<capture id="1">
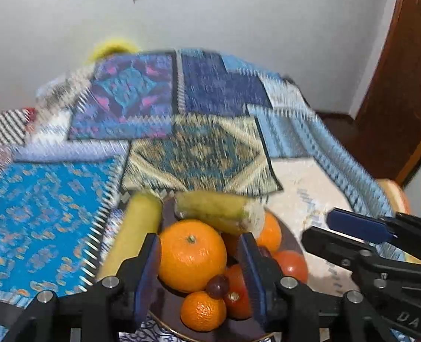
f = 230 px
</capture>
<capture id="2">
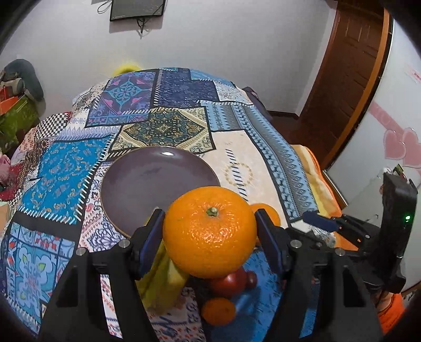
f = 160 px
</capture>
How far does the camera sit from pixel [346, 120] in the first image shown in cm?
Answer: 201.0 centimetres.
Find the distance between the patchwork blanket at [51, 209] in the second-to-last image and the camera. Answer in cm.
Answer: 24.2 centimetres.
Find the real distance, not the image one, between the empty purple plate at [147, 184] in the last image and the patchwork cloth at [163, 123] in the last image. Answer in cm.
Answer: 21.0 centimetres.
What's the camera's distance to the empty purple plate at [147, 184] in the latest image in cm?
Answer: 25.6 centimetres.
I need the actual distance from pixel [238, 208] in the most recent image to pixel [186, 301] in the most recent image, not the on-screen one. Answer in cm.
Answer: 14.3 centimetres.
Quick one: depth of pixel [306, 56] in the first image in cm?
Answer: 144.6 centimetres.
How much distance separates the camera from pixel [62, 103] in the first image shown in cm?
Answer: 41.8 centimetres.
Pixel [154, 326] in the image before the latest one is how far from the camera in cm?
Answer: 16.5 centimetres.
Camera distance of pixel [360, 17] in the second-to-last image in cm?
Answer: 124.6 centimetres.
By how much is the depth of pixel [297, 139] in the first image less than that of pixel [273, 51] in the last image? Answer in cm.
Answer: 80.8 centimetres.
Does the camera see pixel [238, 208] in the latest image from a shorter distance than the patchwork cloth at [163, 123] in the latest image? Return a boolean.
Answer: True
